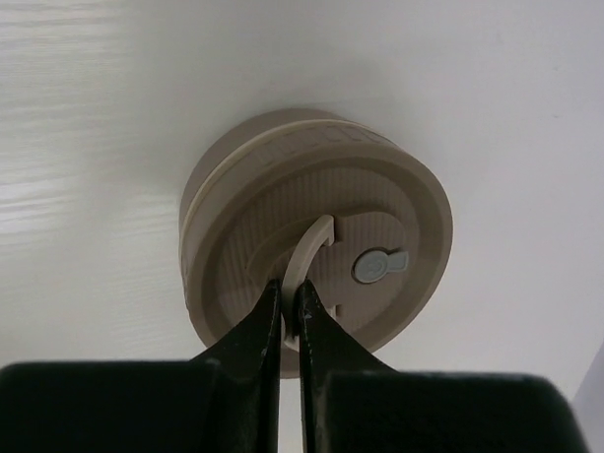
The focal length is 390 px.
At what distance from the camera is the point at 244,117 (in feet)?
0.59

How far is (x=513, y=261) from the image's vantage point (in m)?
0.29

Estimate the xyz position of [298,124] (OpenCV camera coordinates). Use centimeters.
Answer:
(-0.2, -3.9, 14.8)

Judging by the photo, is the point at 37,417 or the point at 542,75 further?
the point at 542,75

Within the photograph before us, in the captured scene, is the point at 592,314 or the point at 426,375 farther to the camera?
the point at 592,314

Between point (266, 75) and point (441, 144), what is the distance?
0.354 ft

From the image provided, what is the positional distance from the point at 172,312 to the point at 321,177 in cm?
12.6

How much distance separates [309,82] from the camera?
18.1 cm

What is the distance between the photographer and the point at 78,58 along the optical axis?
0.490 feet

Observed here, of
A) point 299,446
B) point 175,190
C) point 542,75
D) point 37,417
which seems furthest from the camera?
point 542,75

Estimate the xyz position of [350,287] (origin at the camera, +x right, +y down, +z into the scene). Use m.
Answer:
(0.021, 0.027, 0.171)

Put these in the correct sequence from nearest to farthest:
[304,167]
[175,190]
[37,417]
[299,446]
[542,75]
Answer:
[37,417], [299,446], [304,167], [175,190], [542,75]

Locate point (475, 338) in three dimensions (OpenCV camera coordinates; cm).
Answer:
(14.4, 9.3, 31.7)

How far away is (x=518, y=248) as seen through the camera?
283 millimetres

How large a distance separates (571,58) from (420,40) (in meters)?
0.10

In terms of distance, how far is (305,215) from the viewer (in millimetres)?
149

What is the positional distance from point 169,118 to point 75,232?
7.0cm

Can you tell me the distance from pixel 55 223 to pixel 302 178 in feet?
0.39

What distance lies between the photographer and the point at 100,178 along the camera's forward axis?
17.2 centimetres

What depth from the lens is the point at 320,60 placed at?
0.585 feet

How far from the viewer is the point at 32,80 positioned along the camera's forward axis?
14.8cm

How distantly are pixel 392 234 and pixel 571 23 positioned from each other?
16.2 cm

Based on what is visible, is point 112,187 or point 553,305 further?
point 553,305
